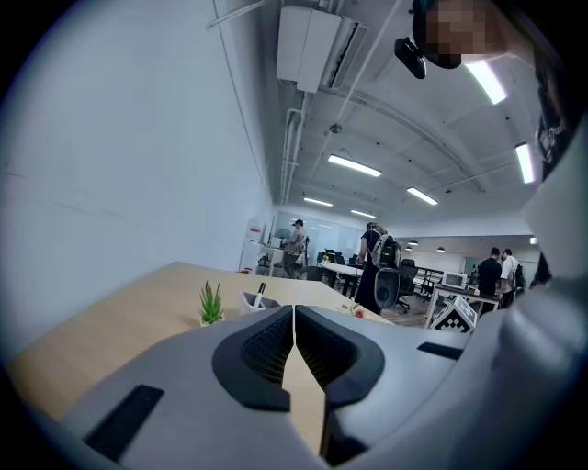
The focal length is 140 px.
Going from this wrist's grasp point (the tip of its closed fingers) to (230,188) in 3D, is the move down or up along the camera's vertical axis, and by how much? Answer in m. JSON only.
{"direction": "up", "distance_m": 0.595}

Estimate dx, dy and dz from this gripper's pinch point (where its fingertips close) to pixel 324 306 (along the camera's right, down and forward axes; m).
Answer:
(0.138, 0.262, 0.480)

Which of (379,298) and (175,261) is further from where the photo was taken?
(379,298)

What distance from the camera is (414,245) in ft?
14.092

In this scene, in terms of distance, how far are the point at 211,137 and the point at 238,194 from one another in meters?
0.926

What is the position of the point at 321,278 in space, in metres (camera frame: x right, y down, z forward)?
(0.497, 0.728, 2.364)

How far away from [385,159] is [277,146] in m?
2.911

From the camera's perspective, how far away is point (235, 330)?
0.061 metres

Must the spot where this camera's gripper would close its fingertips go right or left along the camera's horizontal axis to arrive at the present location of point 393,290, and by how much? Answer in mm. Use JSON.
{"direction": "right", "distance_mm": 1041}

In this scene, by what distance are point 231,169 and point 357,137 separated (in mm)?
3029

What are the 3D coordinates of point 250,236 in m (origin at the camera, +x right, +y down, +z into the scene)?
(-0.806, -0.019, 2.571)

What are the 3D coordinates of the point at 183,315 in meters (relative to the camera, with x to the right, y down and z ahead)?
(-0.298, 0.213, 0.290)

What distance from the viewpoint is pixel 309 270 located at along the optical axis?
240.4 cm

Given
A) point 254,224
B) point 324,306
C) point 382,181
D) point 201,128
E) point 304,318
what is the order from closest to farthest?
point 304,318 < point 324,306 < point 201,128 < point 254,224 < point 382,181

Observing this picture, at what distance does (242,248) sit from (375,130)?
3.707 m

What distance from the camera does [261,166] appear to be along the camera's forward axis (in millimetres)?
2581

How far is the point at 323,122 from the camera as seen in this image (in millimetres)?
2520

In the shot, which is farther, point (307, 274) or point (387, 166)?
point (387, 166)

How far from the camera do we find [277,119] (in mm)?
2336

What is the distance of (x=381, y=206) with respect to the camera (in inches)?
196.91

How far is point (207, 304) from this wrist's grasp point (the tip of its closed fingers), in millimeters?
261

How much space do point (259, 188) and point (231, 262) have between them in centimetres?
168.2

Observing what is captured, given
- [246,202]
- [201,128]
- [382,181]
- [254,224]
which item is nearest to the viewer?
[201,128]

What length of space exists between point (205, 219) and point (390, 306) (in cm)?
194.6

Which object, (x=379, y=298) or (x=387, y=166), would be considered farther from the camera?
(x=387, y=166)

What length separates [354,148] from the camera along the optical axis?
308.5 centimetres

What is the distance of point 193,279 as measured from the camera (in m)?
0.538
